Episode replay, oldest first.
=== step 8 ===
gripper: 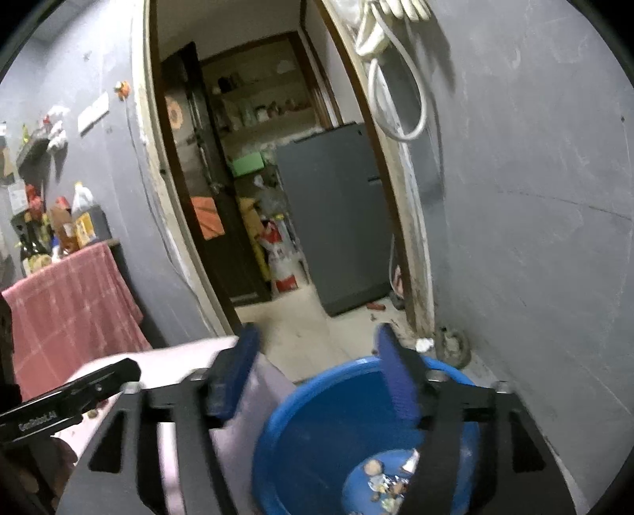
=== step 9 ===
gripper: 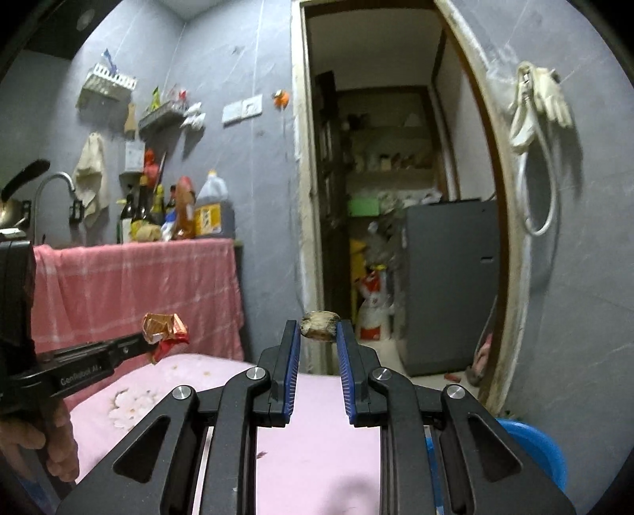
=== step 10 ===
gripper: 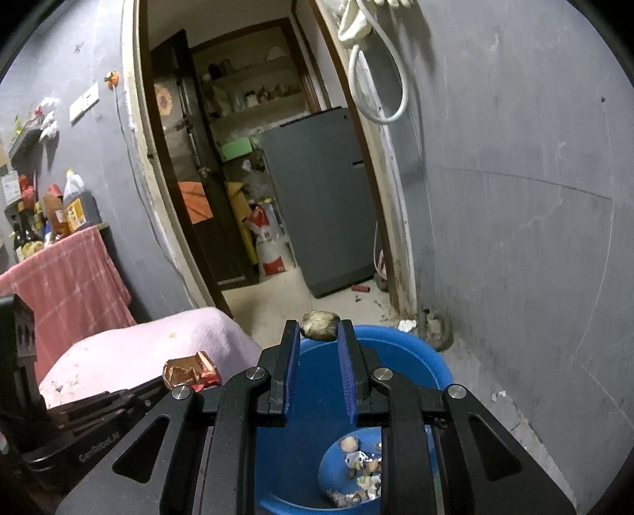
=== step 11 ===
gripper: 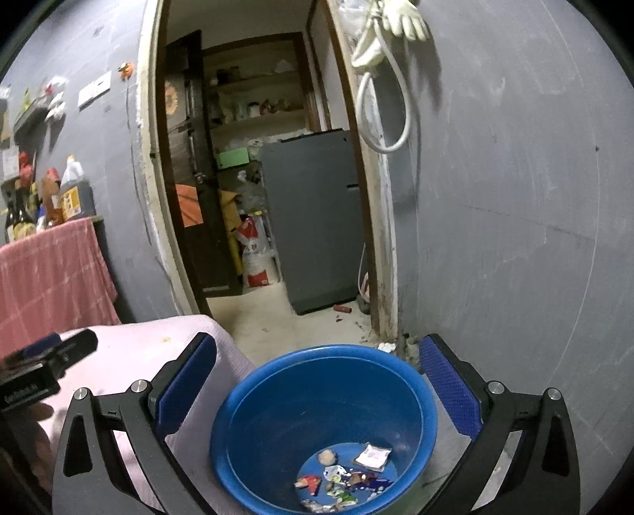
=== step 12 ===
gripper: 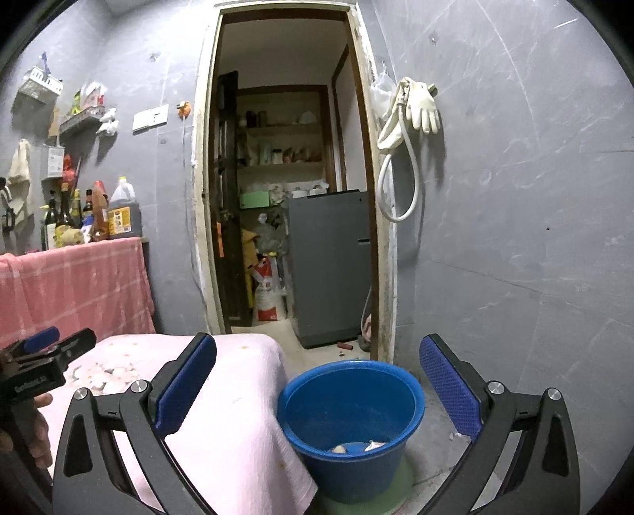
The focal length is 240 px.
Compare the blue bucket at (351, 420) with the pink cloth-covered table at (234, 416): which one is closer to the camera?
pink cloth-covered table

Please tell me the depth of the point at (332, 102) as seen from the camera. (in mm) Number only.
1873

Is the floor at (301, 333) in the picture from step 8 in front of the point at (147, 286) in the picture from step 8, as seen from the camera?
no

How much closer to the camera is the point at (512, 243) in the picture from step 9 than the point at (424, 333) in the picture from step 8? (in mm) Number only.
252

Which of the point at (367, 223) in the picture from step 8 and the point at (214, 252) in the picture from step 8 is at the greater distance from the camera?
point at (214, 252) in the picture from step 8

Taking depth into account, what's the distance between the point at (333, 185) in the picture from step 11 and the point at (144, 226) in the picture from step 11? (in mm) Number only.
801

